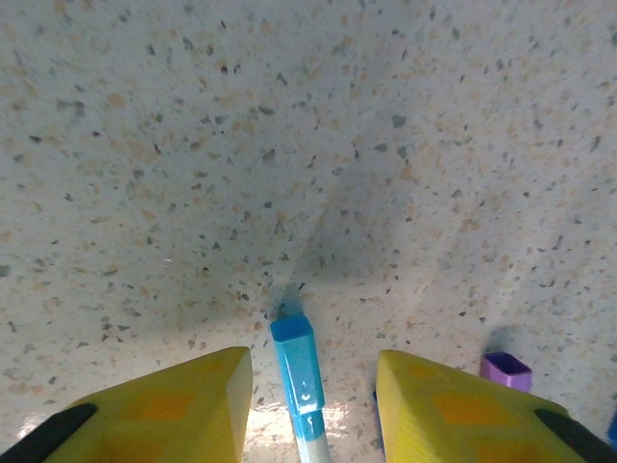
> Pushing the blue cap at pixel x=292, y=333 over toward the purple cap at pixel x=499, y=367: right or left, camera view? Answer in JSON.
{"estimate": "right"}
> To centre the purple cap at pixel x=499, y=367 in the photo, should the purple cap at pixel x=499, y=367 be slid left or right, as seen from the camera? Answer in JSON.
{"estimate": "left"}
